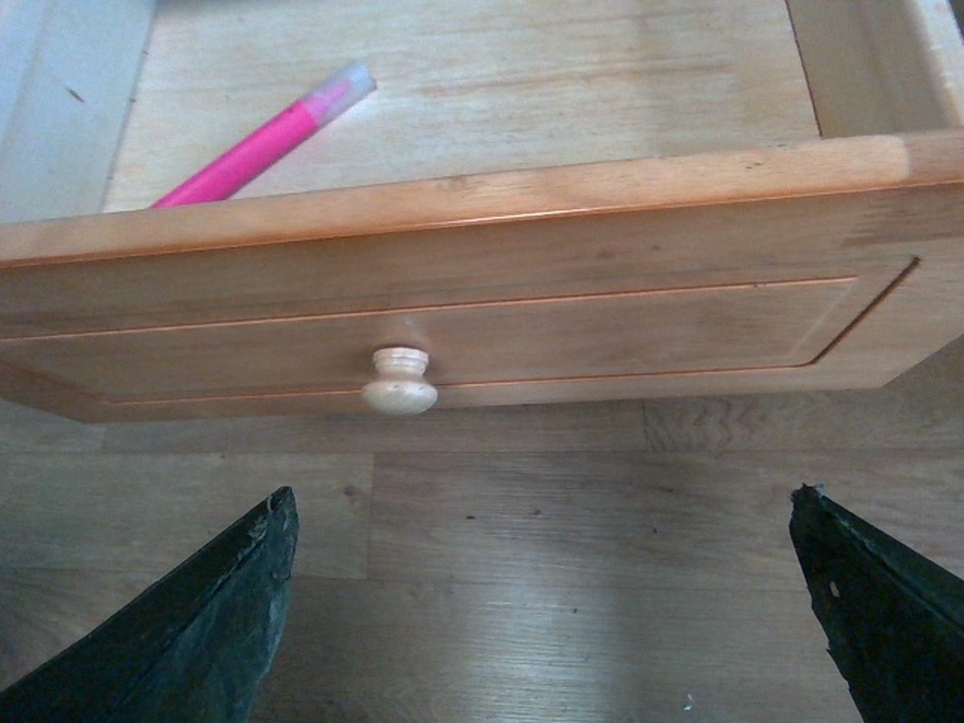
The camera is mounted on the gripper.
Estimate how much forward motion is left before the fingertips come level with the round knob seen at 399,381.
~8.7 cm
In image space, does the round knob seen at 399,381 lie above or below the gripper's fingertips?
above
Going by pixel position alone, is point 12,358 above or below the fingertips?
above
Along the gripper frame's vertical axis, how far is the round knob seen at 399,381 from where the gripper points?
down 2.9 cm
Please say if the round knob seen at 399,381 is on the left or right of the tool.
left
